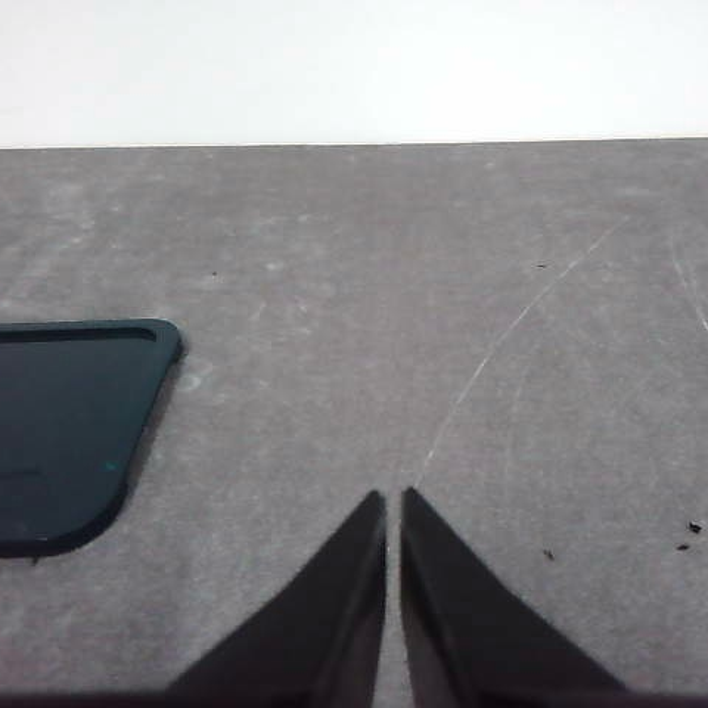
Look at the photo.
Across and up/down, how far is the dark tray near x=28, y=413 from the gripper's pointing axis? 17.3 cm to the left, then 7.1 cm down
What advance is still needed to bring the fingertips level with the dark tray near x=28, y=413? 18.3 cm
